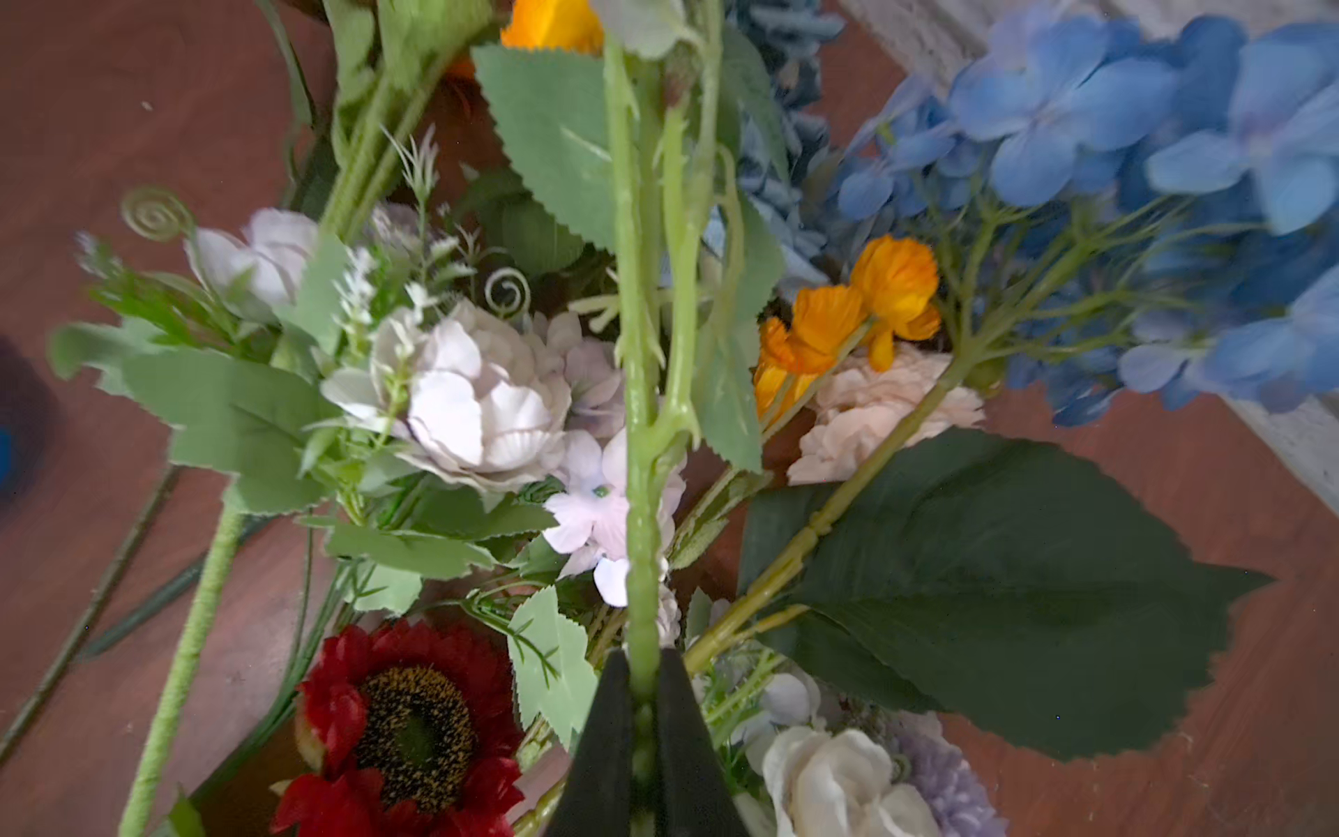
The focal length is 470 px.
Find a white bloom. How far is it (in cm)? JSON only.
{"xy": [272, 257], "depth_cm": 16.7}
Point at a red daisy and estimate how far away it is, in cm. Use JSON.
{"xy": [406, 722], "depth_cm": 17.9}
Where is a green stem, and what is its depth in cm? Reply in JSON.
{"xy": [164, 725], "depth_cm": 16.2}
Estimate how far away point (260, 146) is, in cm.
24.9
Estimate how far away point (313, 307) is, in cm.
15.5
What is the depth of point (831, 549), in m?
0.180
